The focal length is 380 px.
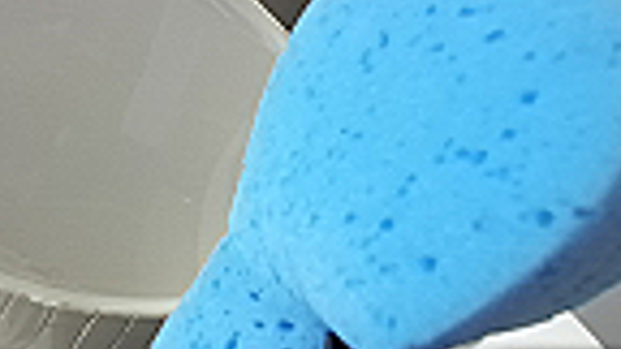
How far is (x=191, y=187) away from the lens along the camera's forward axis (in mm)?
414

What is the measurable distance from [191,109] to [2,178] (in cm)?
18.3

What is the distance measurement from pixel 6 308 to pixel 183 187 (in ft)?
1.752

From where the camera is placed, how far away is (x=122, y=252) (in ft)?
1.312

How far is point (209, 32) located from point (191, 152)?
12.5 cm

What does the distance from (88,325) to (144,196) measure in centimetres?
55.9

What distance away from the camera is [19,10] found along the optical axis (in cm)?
29.7

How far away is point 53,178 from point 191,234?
15.1 centimetres

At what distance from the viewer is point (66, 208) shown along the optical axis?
366 millimetres

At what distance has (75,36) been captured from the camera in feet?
1.051

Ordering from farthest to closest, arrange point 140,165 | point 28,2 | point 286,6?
1. point 286,6
2. point 140,165
3. point 28,2

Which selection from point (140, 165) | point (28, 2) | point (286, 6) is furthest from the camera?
point (286, 6)

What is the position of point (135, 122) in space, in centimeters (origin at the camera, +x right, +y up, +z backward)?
(-17.4, 5.2, -36.8)

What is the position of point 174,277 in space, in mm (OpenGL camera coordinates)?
(-160, -122, -435)

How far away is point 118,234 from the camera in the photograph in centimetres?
39.4

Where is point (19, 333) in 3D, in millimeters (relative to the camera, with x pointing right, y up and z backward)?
(-560, -308, -697)

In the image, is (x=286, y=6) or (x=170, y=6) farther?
(x=286, y=6)

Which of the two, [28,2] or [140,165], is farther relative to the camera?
[140,165]

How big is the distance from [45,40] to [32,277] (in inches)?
8.89

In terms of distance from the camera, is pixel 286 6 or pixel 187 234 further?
pixel 286 6

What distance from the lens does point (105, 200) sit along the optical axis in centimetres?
38.0

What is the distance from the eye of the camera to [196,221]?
1.412 ft

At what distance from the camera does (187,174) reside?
1.335ft
